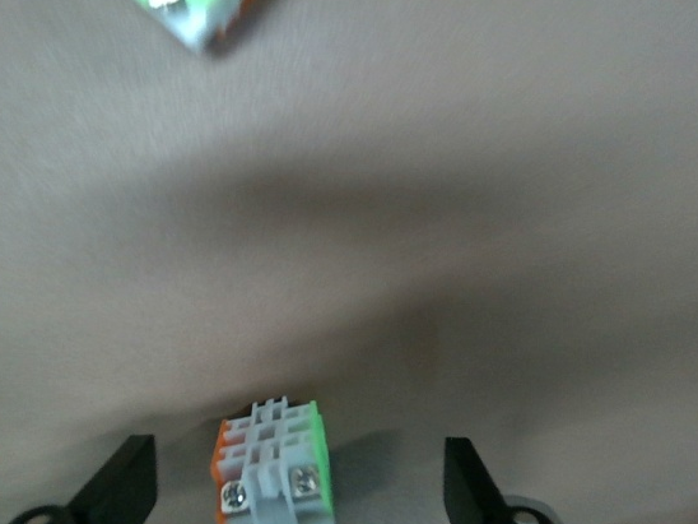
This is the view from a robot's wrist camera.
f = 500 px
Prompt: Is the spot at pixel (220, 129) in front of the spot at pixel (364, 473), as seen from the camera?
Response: yes

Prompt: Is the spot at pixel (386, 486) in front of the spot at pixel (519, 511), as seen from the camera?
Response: no

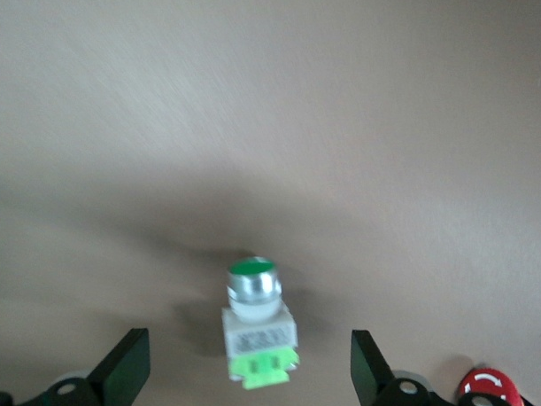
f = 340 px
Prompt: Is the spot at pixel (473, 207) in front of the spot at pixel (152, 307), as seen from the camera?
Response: no

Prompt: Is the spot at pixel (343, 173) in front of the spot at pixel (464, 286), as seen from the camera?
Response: yes

